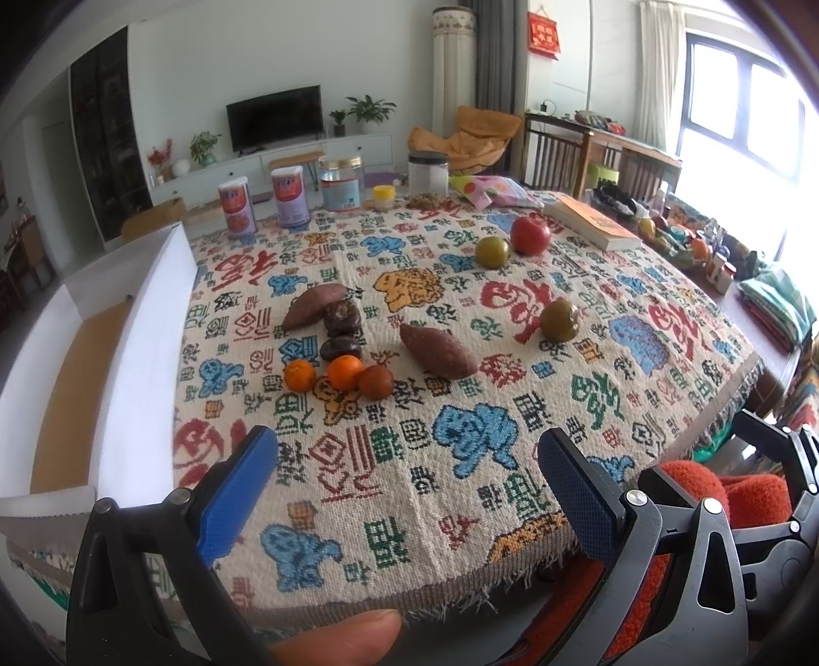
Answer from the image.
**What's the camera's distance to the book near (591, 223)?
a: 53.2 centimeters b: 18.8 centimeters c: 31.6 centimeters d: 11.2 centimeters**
a

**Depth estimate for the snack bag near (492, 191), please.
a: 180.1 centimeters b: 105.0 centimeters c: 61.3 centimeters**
c

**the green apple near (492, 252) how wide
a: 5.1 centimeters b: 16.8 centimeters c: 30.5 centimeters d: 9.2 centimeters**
a

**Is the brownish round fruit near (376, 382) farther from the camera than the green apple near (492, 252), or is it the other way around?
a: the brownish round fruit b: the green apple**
b

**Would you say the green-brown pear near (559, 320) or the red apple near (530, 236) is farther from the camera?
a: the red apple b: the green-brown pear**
a

